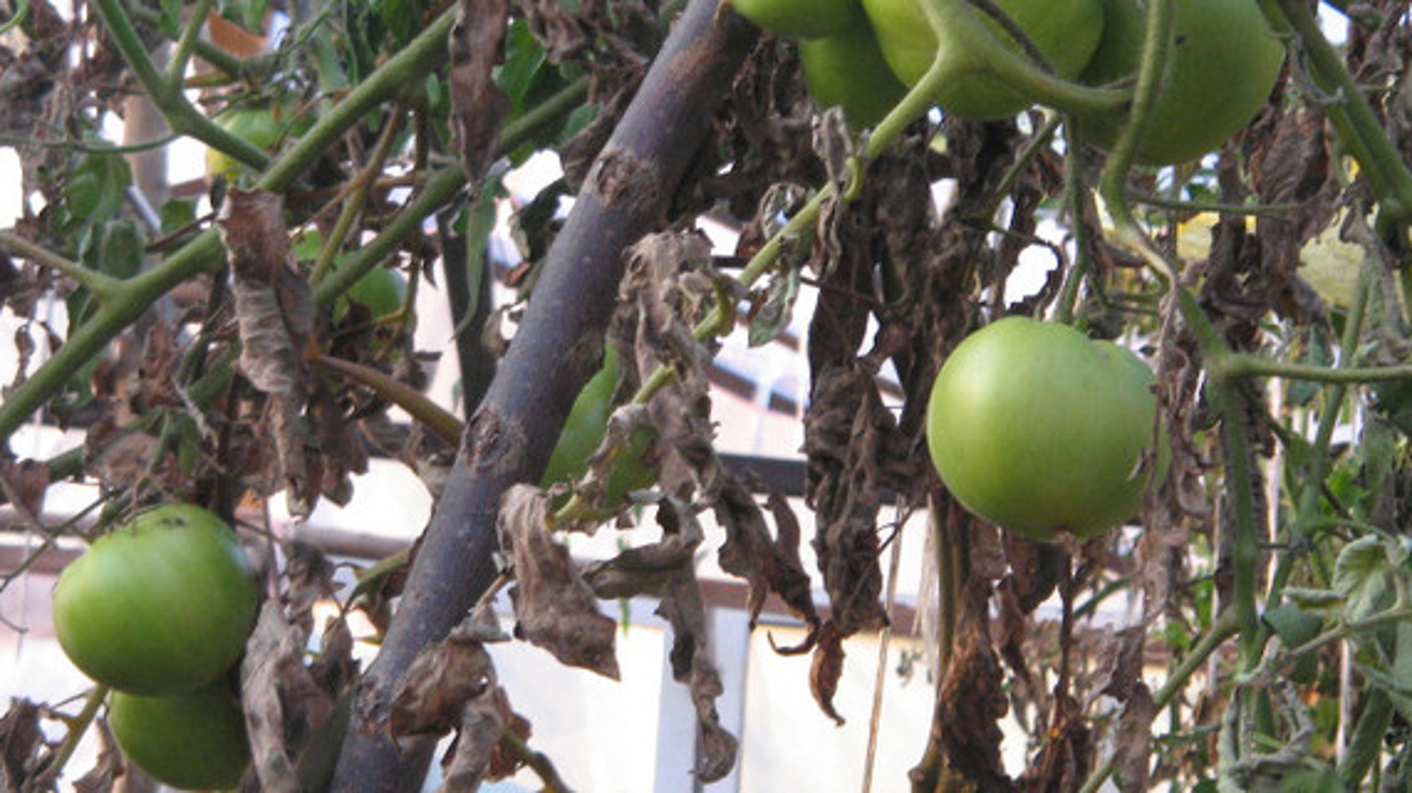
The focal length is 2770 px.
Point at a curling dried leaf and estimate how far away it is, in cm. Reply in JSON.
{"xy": [553, 588], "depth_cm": 71.7}
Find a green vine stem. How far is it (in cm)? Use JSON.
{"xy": [1341, 95], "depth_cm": 84.6}
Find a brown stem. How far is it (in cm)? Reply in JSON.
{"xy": [935, 784], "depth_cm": 97.7}
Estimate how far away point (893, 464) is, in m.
0.89
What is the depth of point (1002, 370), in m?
0.79
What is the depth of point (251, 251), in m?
0.82
